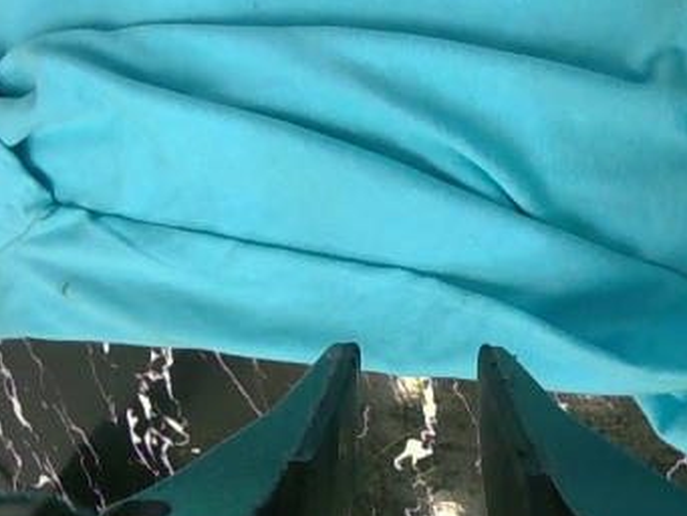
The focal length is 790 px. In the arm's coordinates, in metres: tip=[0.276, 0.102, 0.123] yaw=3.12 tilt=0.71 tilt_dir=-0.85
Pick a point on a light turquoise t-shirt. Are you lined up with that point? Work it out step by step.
Light turquoise t-shirt: pixel (258, 59)
Going straight down, the gripper lands at: (604, 208)
Error right in the image ≈ -0.122 m
Error up in the image ≈ 0.038 m
Image right, in the arm's axes = (cos(yaw), sin(yaw)) = (cos(3.12), sin(3.12)) = (-1.000, 0.022)
Image up, in the arm's axes = (-sin(yaw), cos(yaw)) = (-0.022, -1.000)
Move = error right × image right + error up × image up = -0.122 × (-1.000, 0.022) + 0.038 × (-0.022, -1.000) = (0.121, -0.041) m
Target = tip + move = (0.276, 0.102) + (0.121, -0.041) = (0.397, 0.061) m
Distance to move = √(0.121² + (-0.041)²) = 0.128 m
Lined up (within 0.02 m)? 0.128 ≥ 0.02, so no
